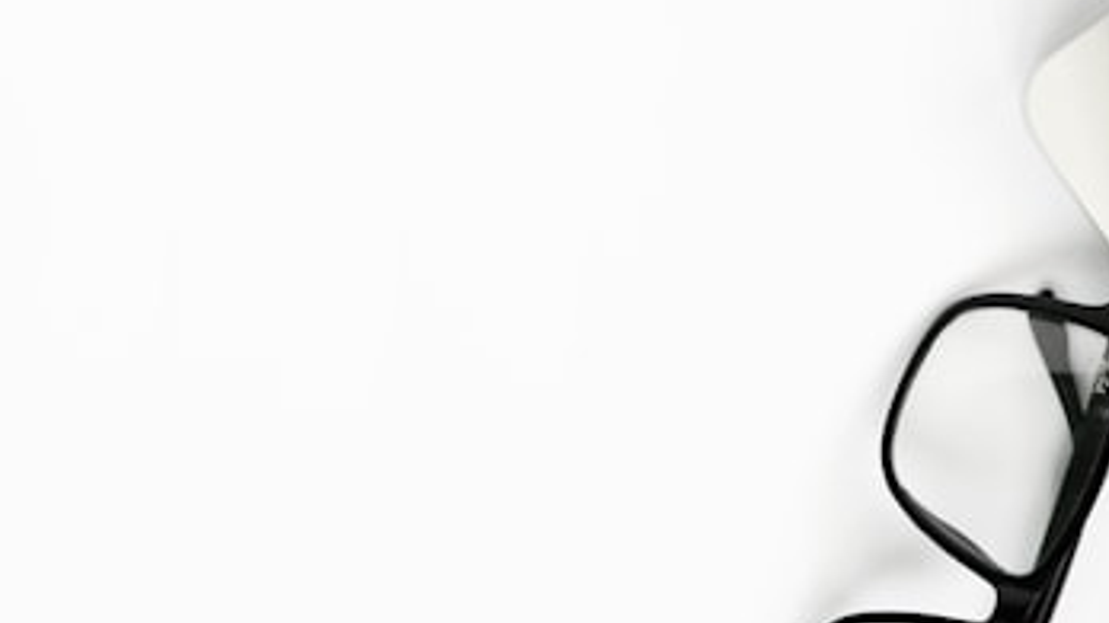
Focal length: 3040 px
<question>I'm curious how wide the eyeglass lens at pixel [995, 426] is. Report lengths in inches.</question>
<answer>2.1</answer>
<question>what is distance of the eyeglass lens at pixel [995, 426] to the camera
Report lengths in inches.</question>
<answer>27.2</answer>
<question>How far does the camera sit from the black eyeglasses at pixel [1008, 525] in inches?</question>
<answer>27.2</answer>
